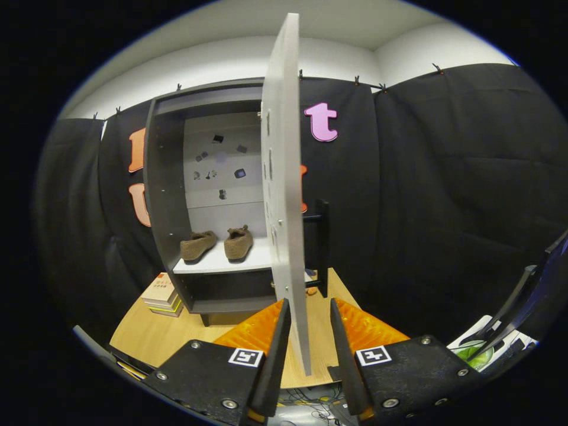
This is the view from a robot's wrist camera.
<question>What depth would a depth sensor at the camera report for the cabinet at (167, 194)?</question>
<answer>22.5 inches</answer>
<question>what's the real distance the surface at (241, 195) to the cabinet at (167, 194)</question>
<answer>12.4 inches</answer>
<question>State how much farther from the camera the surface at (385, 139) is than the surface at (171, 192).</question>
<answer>19.6 inches</answer>
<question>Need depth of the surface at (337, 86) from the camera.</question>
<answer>40.8 inches</answer>
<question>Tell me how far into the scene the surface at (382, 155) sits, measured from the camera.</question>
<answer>46.1 inches</answer>
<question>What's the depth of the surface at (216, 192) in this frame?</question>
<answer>30.7 inches</answer>
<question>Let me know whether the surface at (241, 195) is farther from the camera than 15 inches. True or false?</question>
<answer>true</answer>
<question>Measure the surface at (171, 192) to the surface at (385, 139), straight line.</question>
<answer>50.7 inches</answer>
